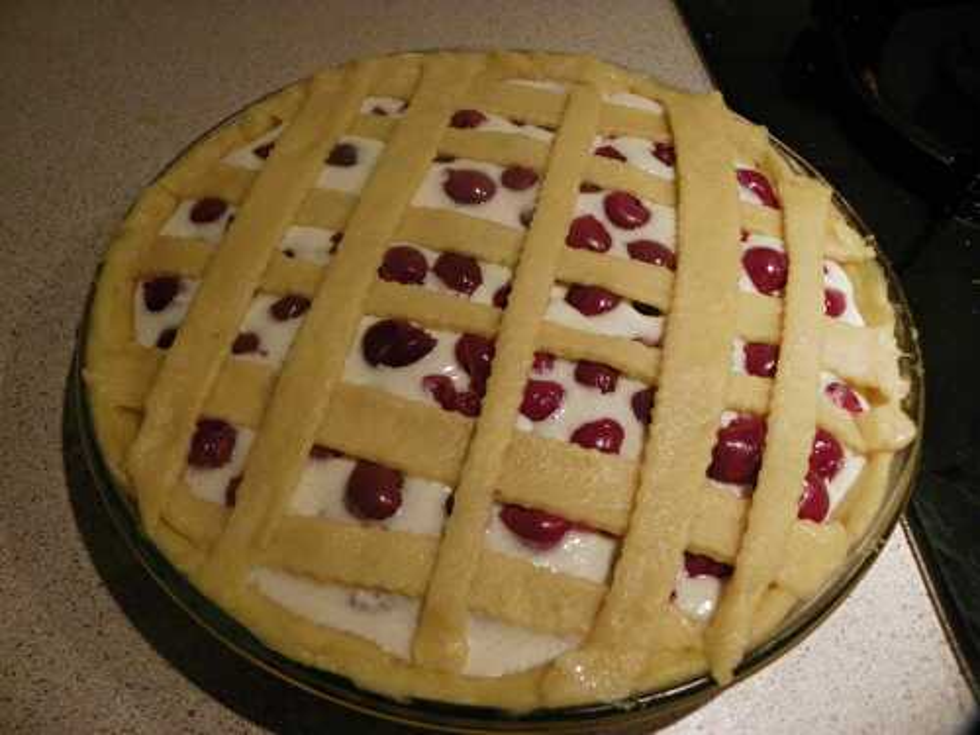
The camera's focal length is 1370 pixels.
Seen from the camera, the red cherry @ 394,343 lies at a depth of 0.423 m.
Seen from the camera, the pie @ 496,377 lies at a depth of 0.413 m.
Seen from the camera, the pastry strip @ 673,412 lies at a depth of 0.410 m.
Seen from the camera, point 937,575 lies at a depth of 0.485 m.
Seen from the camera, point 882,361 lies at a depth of 0.444 m.
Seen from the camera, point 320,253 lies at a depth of 0.452 m.
